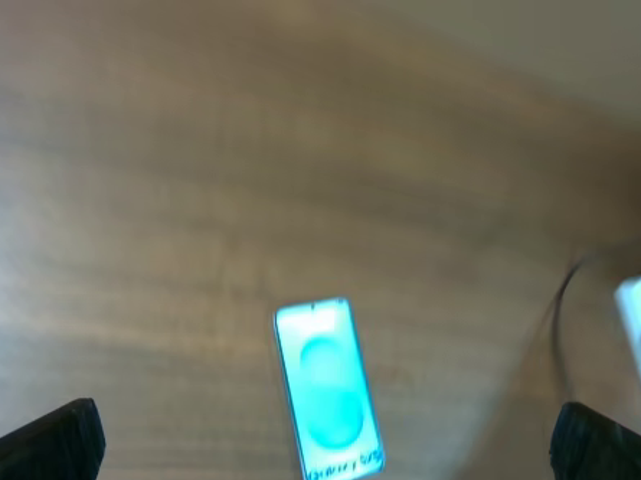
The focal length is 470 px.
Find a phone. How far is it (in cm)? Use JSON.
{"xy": [339, 440], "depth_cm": 38.0}
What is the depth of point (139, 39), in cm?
41.1
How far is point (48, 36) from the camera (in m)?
0.38
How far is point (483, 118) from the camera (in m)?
0.55
